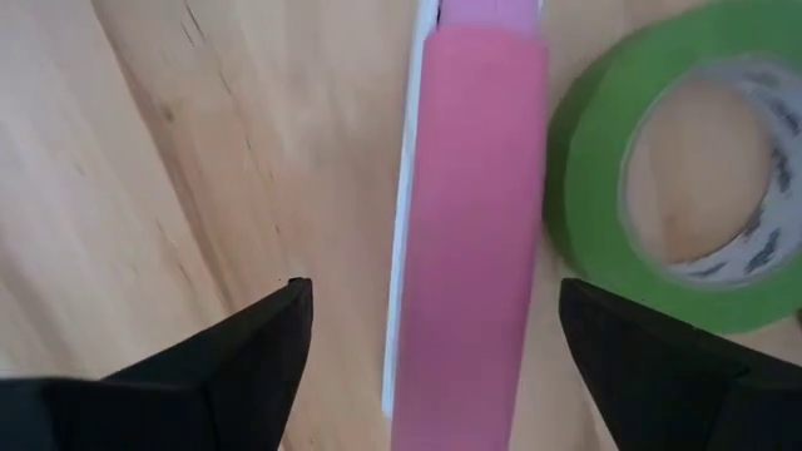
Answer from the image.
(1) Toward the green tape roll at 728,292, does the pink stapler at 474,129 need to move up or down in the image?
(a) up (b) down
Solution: b
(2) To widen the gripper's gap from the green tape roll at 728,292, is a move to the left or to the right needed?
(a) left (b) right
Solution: a
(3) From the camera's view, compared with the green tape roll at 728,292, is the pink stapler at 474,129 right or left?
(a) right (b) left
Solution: b
